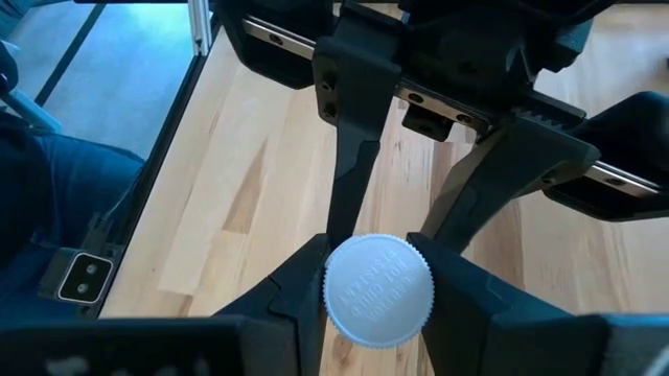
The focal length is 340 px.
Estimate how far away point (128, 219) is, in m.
0.382
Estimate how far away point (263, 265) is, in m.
0.341
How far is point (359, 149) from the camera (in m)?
0.119
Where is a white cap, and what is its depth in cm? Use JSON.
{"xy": [377, 285], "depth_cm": 8.2}
